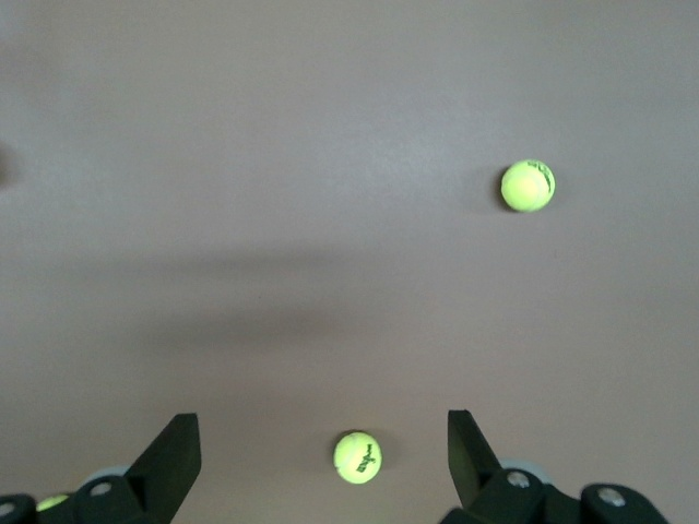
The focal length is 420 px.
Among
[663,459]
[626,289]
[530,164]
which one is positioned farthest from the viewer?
[663,459]

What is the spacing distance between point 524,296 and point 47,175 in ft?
2.278

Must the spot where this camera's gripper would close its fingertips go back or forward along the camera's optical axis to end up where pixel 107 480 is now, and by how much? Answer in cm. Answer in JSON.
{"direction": "back", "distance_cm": 5.9}

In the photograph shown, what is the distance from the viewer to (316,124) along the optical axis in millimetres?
572

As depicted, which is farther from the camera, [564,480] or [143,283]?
[564,480]

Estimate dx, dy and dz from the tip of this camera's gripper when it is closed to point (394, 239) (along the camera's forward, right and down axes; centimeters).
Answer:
(43.4, 7.1, -9.4)

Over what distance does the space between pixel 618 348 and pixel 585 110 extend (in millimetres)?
349

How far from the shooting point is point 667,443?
25.60 inches

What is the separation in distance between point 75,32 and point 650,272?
33.80 inches

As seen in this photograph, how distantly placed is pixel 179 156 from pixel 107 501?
0.550 m

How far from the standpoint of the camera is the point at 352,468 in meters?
0.591

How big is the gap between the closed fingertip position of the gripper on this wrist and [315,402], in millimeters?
497

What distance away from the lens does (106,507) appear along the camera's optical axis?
0.097 metres

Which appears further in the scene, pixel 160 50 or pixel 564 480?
pixel 564 480

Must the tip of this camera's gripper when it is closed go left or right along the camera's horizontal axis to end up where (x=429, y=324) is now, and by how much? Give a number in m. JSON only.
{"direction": "right", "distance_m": 0.124}

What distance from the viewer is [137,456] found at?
0.647 m

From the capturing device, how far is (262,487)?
2.157ft

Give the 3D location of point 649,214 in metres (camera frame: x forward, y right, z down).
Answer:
(0.594, 0.421, -0.070)

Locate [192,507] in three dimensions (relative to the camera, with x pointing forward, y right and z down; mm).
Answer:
(662, -252, 385)

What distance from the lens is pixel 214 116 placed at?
0.569m

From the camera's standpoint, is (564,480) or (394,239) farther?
(564,480)

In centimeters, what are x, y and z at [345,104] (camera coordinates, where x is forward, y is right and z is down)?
(56.8, -0.9, -21.5)

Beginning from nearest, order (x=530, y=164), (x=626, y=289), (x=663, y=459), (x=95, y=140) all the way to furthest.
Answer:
1. (x=530, y=164)
2. (x=95, y=140)
3. (x=626, y=289)
4. (x=663, y=459)

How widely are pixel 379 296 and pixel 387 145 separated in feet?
0.693

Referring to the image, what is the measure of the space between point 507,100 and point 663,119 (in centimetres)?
21.8

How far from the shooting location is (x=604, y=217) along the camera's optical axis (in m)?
0.594

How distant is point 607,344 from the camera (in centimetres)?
62.4
